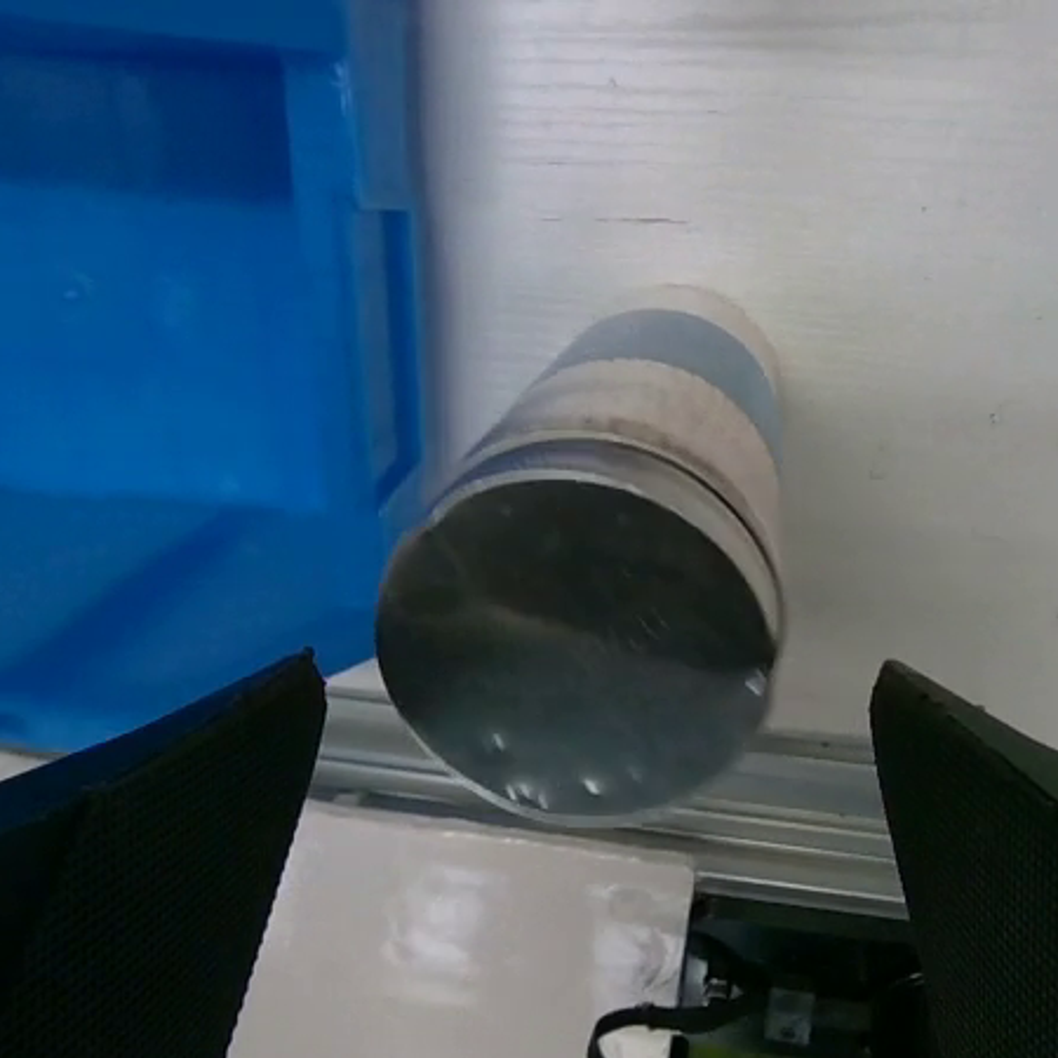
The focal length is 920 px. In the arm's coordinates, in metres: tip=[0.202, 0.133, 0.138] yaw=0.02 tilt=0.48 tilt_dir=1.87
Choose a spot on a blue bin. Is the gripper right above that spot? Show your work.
Blue bin: at (153, 436)
Where the gripper would land: (594, 680)
Error right in the image ≈ -0.164 m
Error up in the image ≈ -0.002 m
Image right, in the arm's axes = (cos(yaw), sin(yaw)) = (cos(0.02), sin(0.02)) = (1.000, 0.020)
Image up, in the arm's axes = (-sin(yaw), cos(yaw)) = (-0.020, 1.000)
Move = error right · image right + error up · image up = -0.164 · (1.000, 0.020) + (-0.002) · (-0.020, 1.000) = (-0.164, -0.005) m
New position = tip + move = (0.202, 0.133) + (-0.164, -0.005) = (0.038, 0.128) m
Distance to move = √((-0.164)² + (-0.005)²) = 0.164 m
Lined up (within 0.02 m)? 0.164 ≥ 0.02, so no
